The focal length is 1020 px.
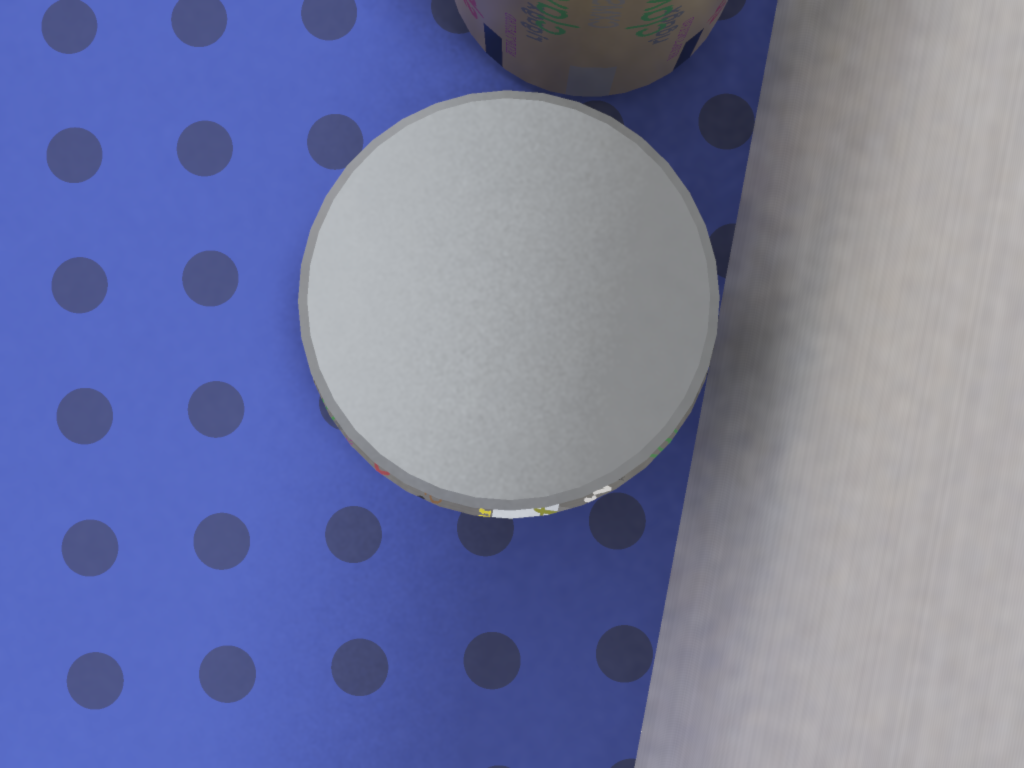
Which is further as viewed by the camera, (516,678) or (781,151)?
(516,678)

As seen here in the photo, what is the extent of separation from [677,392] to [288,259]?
0.135m

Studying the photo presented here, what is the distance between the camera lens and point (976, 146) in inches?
4.83

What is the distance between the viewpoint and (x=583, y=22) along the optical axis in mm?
217

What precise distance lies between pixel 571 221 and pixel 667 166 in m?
0.019

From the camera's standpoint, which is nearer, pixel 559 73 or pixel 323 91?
pixel 559 73

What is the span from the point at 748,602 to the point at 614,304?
0.197ft

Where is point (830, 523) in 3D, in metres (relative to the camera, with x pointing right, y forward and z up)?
(0.046, 0.149, -0.020)

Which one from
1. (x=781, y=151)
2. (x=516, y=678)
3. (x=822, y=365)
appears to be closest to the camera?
(x=822, y=365)

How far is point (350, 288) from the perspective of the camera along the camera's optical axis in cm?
17.5

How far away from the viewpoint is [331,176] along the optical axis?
273 mm

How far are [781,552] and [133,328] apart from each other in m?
0.182

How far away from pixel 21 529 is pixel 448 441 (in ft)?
0.508

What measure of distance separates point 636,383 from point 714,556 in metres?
0.064

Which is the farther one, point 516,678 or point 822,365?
point 516,678

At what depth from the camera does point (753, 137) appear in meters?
0.271

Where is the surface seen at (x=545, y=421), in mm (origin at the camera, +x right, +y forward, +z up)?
(6, 175, -6)

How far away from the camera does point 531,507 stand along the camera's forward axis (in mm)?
176

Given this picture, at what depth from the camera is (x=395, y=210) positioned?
6.92 inches

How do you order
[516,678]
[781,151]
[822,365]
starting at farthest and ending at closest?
[516,678]
[781,151]
[822,365]

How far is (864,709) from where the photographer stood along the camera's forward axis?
0.124 metres

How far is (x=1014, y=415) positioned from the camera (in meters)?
0.101

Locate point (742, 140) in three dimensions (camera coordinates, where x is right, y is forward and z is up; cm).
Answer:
(6.1, 27.3, 6.5)
